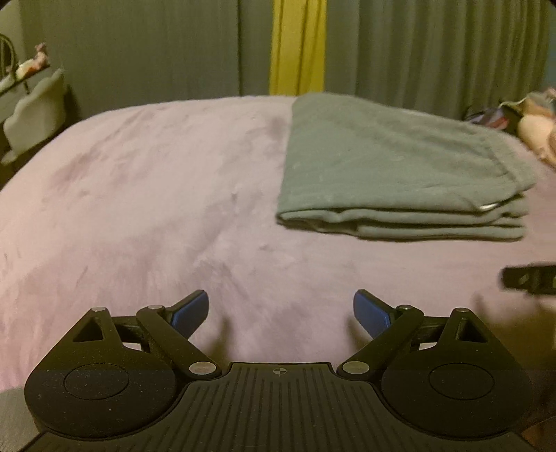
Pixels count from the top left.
> Is the spot at pixel 79,116 more remote from the camera than the spot at pixel 362,36?
Yes.
> Is the spot at pixel 322,28 more distant from the camera than 50 centimeters?
Yes.
> From this vantage point, how far off is the spot at pixel 232,256? In centimetres, please.
23.5
> Is the spot at pixel 457,202 in excess of 10 centimeters from the lens?
Yes.
